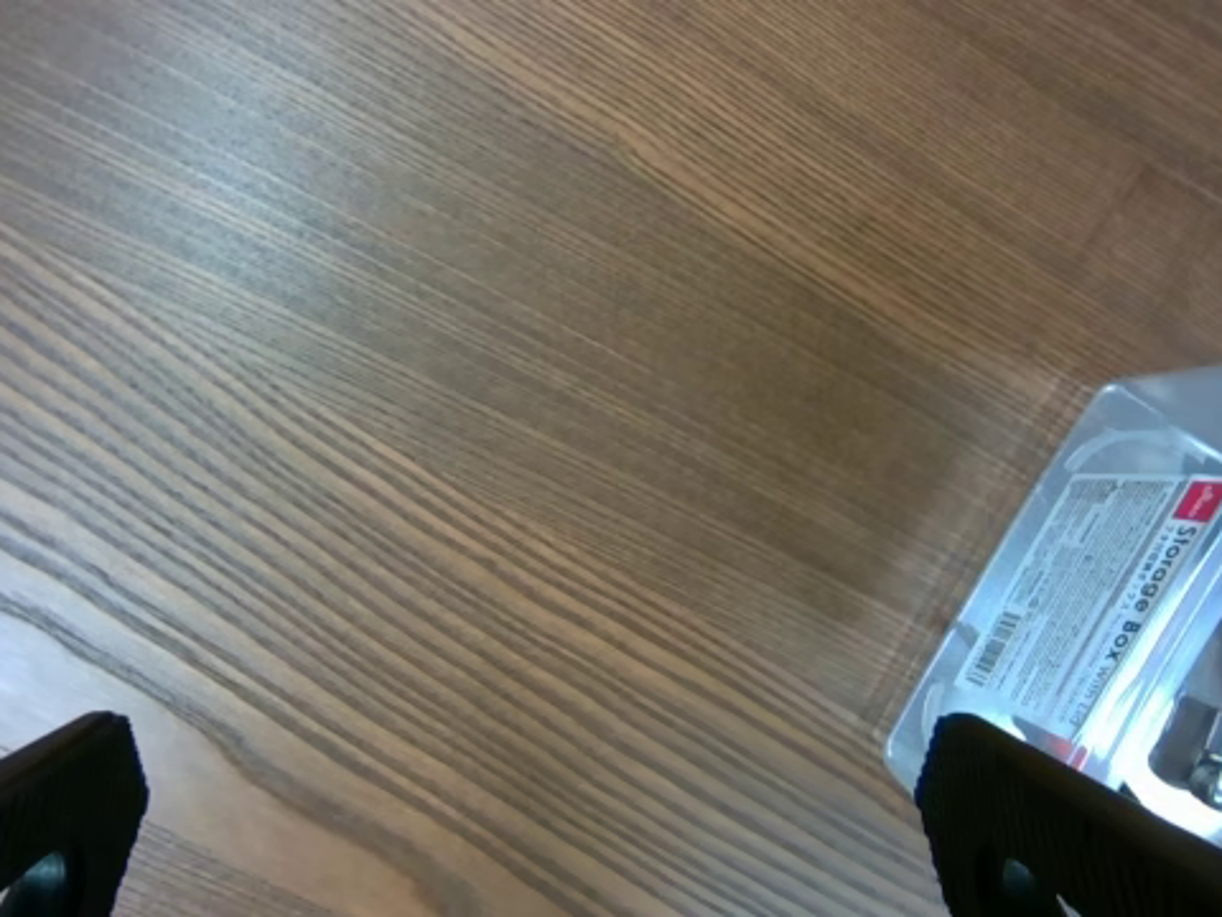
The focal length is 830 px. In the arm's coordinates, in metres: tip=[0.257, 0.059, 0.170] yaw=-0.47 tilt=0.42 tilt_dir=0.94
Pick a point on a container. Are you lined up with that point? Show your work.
Container: at (1088, 653)
Going straight down, the gripper lands at: (498, 539)
Error right in the image ≈ 0.160 m
Error up in the image ≈ -0.022 m
Image right, in the arm's axes = (cos(yaw), sin(yaw)) = (cos(-0.47), sin(-0.47)) = (0.892, -0.453)
Image up, in the arm's axes = (-sin(yaw), cos(yaw)) = (0.453, 0.892)
Move = error right × image right + error up × image up = 0.160 × (0.892, -0.453) + (-0.022) × (0.453, 0.892) = (0.133, -0.092) m
Goal = tip + move = (0.257, 0.059) + (0.133, -0.092) = (0.390, -0.033) m
Distance to move = √(0.133² + (-0.092)²) = 0.162 m
Lined up (within 0.02 m)? 0.162 ≥ 0.02, so no
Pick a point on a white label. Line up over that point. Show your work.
White label: at (1129, 520)
Going straight down, the gripper lands at: (498, 539)
Error right in the image ≈ 0.182 m
Error up in the image ≈ 0.013 m
Image right, in the arm's axes = (cos(yaw), sin(yaw)) = (cos(-0.47), sin(-0.47)) = (0.892, -0.453)
Image up, in the arm's axes = (-sin(yaw), cos(yaw)) = (0.453, 0.892)
Move = error right × image right + error up × image up = 0.182 × (0.892, -0.453) + 0.013 × (0.453, 0.892) = (0.168, -0.071) m
Goal = tip + move = (0.257, 0.059) + (0.168, -0.071) = (0.425, -0.012) m
Distance to move = √(0.168² + (-0.071)²) = 0.182 m
Already lined up (within 0.02 m)? 0.182 ≥ 0.02, so no
